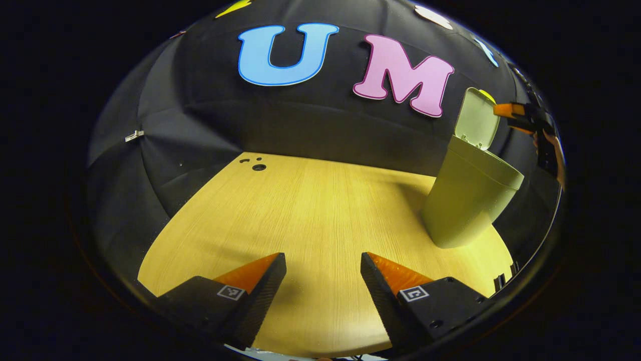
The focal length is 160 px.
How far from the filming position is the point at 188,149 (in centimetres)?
50.3

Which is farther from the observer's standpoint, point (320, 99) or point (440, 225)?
point (320, 99)

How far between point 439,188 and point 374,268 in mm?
363

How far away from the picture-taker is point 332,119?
1.681 feet

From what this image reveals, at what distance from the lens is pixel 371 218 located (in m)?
0.394

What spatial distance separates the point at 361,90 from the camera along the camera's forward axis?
42.2 centimetres

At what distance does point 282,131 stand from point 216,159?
13.51 inches

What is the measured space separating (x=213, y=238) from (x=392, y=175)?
0.687m

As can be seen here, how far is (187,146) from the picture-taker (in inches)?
19.49

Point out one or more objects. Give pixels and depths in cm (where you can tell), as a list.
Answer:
- bin [468, 200]
- table [310, 210]: 40.1 cm

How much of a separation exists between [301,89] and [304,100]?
0.044 m

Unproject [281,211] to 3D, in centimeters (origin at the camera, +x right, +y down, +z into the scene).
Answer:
(-9.8, 7.4, 38.7)

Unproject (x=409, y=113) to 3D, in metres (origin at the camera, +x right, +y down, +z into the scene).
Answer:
(0.314, -0.286, 0.448)

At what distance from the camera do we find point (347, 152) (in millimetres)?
611

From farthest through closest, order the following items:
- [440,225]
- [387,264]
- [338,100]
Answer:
1. [338,100]
2. [440,225]
3. [387,264]

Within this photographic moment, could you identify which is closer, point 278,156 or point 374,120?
point 374,120

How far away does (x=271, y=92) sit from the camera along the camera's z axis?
44.0cm

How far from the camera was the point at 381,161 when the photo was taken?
0.627m
